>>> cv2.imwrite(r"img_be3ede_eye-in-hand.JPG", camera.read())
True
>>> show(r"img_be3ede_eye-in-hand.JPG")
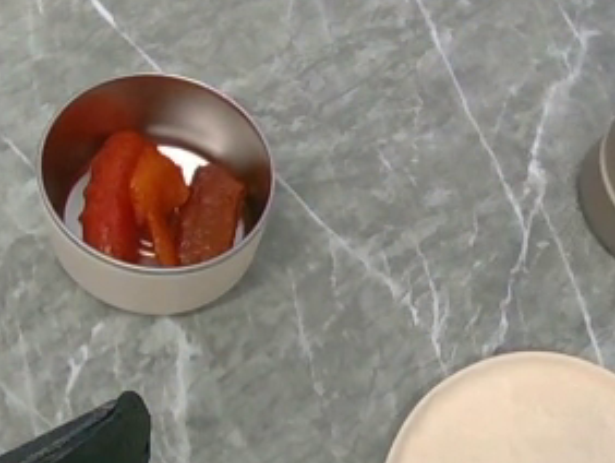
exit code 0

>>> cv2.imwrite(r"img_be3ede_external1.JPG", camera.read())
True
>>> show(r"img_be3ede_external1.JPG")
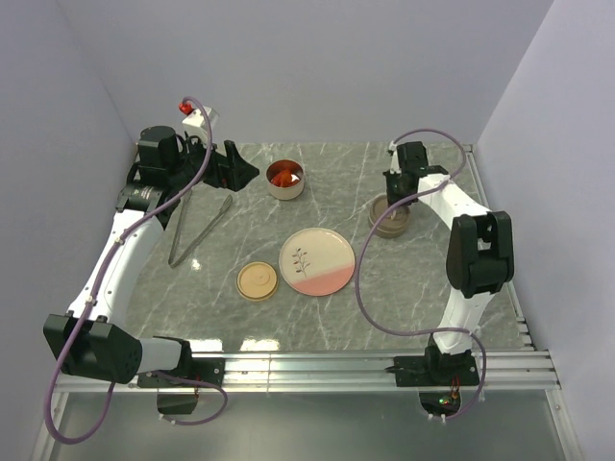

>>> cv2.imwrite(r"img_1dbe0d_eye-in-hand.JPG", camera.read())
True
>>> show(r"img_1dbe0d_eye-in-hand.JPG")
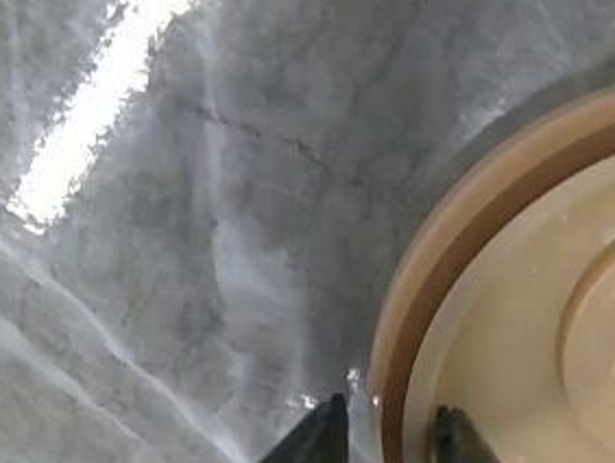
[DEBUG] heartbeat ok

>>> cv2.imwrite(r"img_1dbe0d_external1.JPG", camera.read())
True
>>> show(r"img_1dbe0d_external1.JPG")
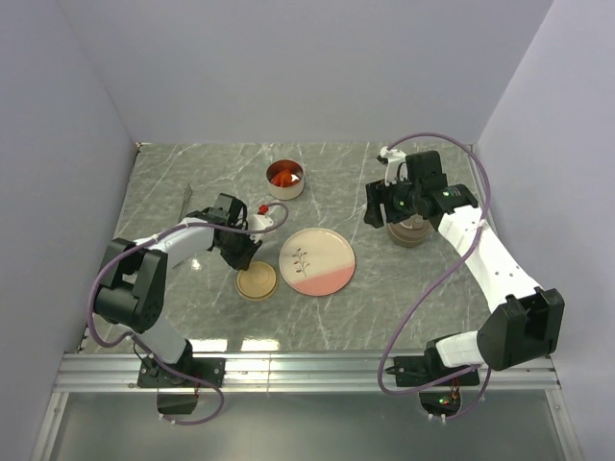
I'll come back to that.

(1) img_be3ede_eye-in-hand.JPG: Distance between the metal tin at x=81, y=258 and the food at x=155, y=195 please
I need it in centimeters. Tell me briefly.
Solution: About 5 centimetres apart.
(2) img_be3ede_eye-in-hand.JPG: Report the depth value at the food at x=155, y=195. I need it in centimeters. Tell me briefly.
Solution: Somewhere near 47 centimetres.
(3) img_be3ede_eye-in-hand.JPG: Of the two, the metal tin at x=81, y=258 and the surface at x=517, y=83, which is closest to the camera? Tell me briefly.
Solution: The metal tin at x=81, y=258 is in front.
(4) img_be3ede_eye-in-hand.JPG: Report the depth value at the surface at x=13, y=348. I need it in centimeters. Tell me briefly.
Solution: About 46 centimetres from the camera.
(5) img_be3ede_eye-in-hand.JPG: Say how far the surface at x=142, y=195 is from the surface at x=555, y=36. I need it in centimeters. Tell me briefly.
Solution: Looks like 34 centimetres.
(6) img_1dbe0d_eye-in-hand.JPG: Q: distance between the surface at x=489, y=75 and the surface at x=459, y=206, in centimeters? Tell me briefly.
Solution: Somewhere around 2 centimetres.
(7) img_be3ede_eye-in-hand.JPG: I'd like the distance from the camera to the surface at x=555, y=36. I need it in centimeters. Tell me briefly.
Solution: The depth is 64 centimetres.
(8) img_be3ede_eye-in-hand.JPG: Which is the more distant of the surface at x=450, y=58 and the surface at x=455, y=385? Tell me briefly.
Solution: Looks like the surface at x=450, y=58.
